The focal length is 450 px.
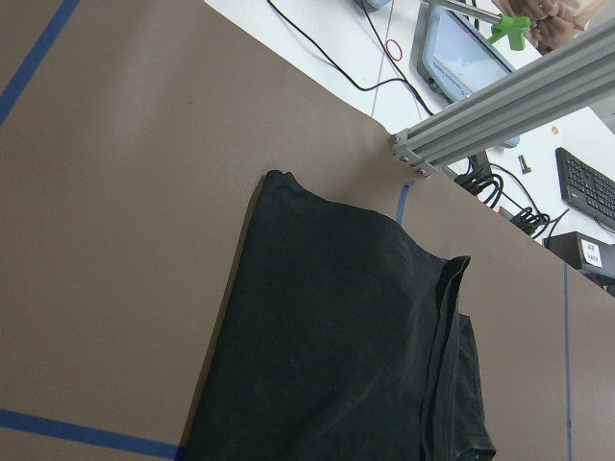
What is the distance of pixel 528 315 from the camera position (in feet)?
2.195

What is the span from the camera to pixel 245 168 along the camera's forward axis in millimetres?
436

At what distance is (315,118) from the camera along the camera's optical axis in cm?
50.7

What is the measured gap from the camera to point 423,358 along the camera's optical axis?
0.513 meters

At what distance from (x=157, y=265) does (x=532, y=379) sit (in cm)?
55.3

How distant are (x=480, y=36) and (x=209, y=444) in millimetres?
946

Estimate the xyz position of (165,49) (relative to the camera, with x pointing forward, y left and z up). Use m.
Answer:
(0.414, 0.132, 0.171)

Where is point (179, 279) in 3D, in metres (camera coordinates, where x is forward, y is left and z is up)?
(0.371, 0.107, -0.038)

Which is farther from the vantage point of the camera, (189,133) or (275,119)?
(275,119)

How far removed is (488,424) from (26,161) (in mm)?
570

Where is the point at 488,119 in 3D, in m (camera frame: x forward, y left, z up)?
(0.476, -0.192, 0.121)

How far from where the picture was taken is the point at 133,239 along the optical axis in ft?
1.170

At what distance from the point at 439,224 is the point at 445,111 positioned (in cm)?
15.3

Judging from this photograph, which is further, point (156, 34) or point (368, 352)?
point (368, 352)

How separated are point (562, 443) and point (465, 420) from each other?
0.238 metres

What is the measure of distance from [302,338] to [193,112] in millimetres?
235

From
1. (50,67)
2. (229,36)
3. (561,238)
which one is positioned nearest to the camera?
(50,67)

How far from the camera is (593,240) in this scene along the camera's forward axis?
0.959 m

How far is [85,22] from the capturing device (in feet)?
1.231

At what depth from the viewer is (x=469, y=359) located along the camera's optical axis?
1.795 ft

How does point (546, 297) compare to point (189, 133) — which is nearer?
point (189, 133)

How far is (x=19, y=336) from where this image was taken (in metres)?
0.297

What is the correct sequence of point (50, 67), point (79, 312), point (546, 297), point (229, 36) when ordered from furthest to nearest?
1. point (546, 297)
2. point (229, 36)
3. point (50, 67)
4. point (79, 312)
